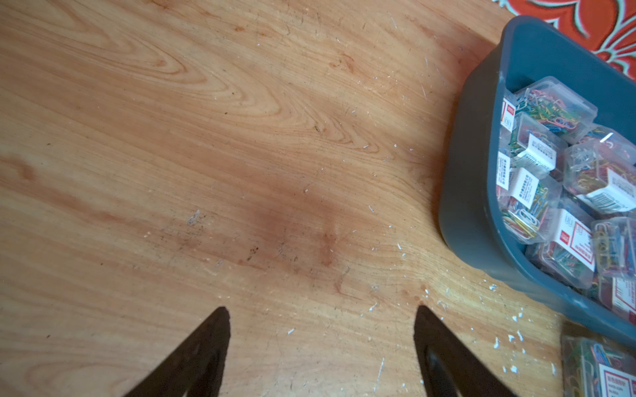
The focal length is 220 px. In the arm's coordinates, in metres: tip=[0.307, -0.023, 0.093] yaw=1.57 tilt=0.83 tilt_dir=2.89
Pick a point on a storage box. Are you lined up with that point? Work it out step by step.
Storage box: at (475, 192)
Where the gripper would land, going straight down: (295, 298)
Gap right in the image ≈ 0.117 m
Gap up in the image ≈ 0.068 m
Image right, in the arm's axes = (cos(yaw), sin(yaw)) = (cos(1.57), sin(1.57)) = (0.001, 1.000)
Image up, in the arm's axes = (-sin(yaw), cos(yaw)) = (-1.000, 0.001)
Move = gap right × image right + gap up × image up = 0.117 × (0.001, 1.000) + 0.068 × (-1.000, 0.001) = (-0.068, 0.117) m
Target = tip + move = (0.307, -0.023) + (-0.068, 0.117) = (0.239, 0.094) m
Distance to move = √((-0.068)² + 0.117²) = 0.135 m
Lined up (within 0.02 m)? 0.135 ≥ 0.02, so no
